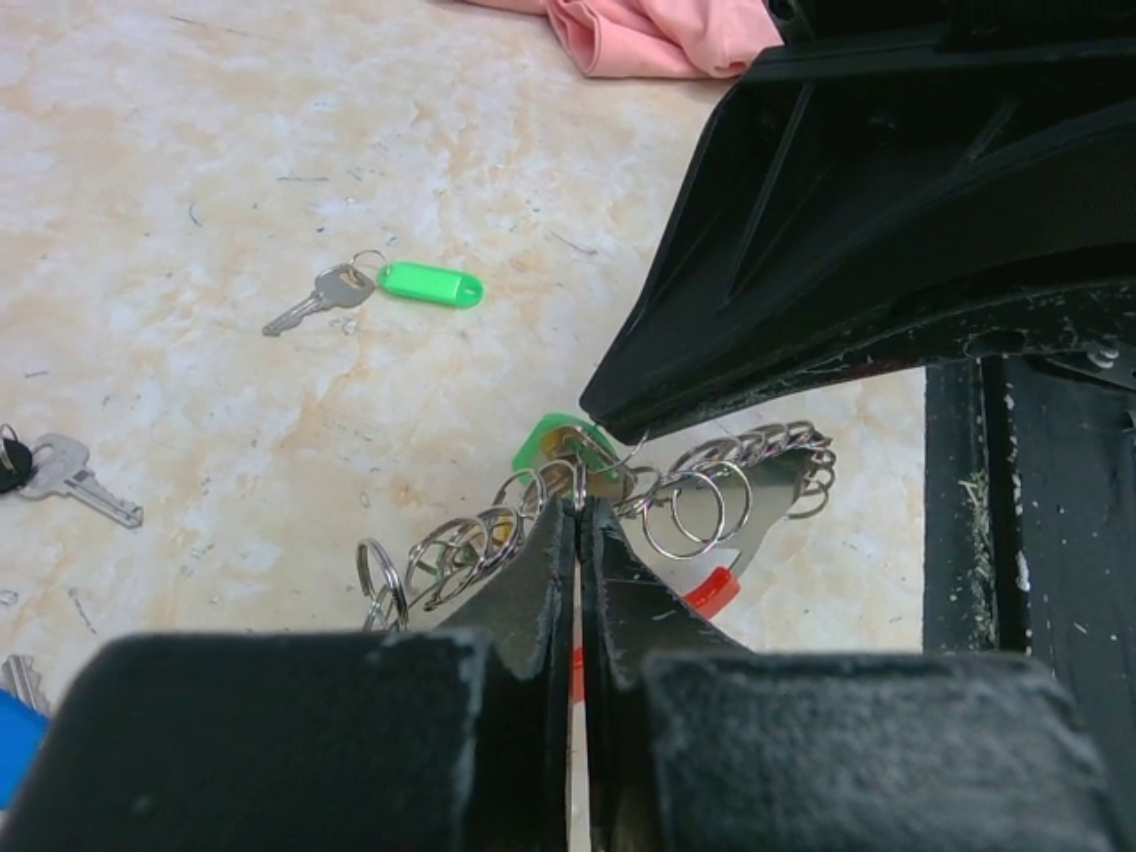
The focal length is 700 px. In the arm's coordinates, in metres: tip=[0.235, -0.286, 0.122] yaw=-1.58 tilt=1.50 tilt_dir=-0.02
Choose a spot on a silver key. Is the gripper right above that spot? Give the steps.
Silver key: pixel (64, 474)
Going straight down, the gripper lands at: (549, 668)
Error right in the image ~ -0.178 m
Error up in the image ~ 0.057 m
Image right, in the arm's axes = (cos(yaw), sin(yaw)) = (cos(-1.58), sin(-1.58)) = (-0.009, -1.000)
Image up, in the arm's axes = (-sin(yaw), cos(yaw)) = (1.000, -0.009)
Move = error right * image right + error up * image up = -0.178 * (-0.009, -1.000) + 0.057 * (1.000, -0.009) = (0.059, 0.177) m
New position = tip + move = (0.235, -0.286) + (0.059, 0.177) = (0.294, -0.109) m
Distance to move = sqrt(0.059**2 + 0.177**2) = 0.187 m
Lined up (within 0.02 m)? 0.187 >= 0.02, so no
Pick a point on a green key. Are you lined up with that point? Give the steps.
Green key: pixel (455, 288)
Going straight down, the gripper lands at: (549, 668)
Error right in the image ~ -0.049 m
Error up in the image ~ 0.169 m
Image right, in the arm's axes = (cos(yaw), sin(yaw)) = (cos(-1.58), sin(-1.58)) = (-0.009, -1.000)
Image up, in the arm's axes = (-sin(yaw), cos(yaw)) = (1.000, -0.009)
Move = error right * image right + error up * image up = -0.049 * (-0.009, -1.000) + 0.169 * (1.000, -0.009) = (0.169, 0.047) m
New position = tip + move = (0.235, -0.286) + (0.169, 0.047) = (0.404, -0.239) m
Distance to move = sqrt(0.169**2 + 0.047**2) = 0.175 m
Lined up (within 0.02 m)? 0.175 >= 0.02, so no
